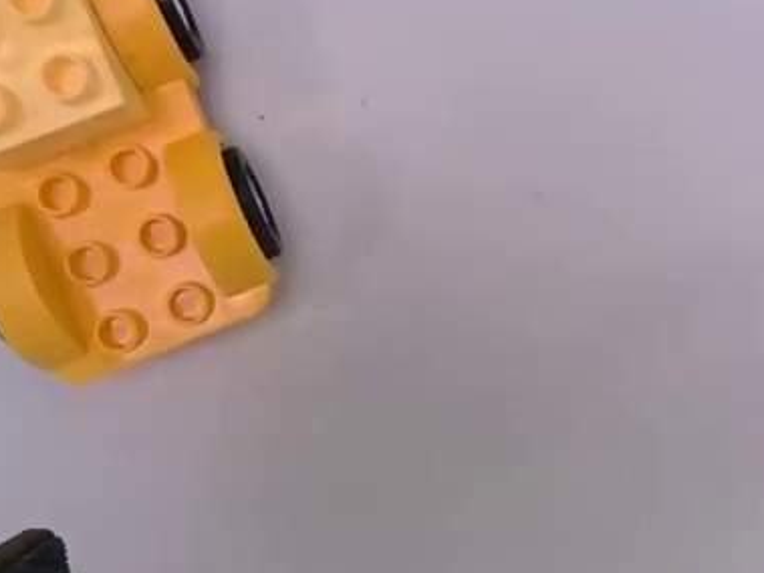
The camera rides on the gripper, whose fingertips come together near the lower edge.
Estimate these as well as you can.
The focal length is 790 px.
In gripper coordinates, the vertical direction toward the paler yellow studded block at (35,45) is up.
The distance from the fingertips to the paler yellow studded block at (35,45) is 12.1 cm.
